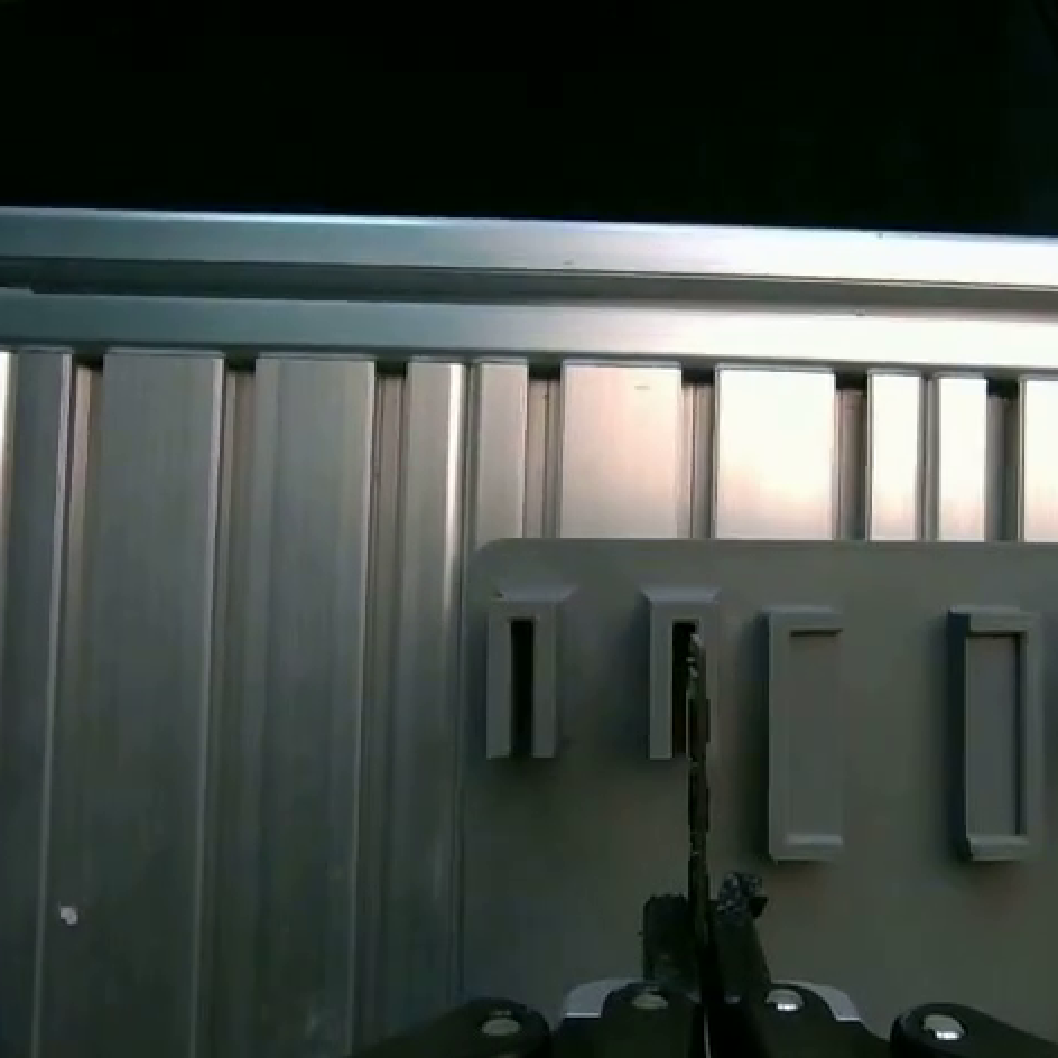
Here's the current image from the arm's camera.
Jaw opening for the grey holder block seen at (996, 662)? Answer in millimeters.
21

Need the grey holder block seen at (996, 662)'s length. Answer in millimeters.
59

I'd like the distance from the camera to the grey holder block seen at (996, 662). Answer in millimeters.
213

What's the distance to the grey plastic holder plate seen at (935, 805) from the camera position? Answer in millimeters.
220

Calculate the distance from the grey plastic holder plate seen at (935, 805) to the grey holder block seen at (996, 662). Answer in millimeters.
39

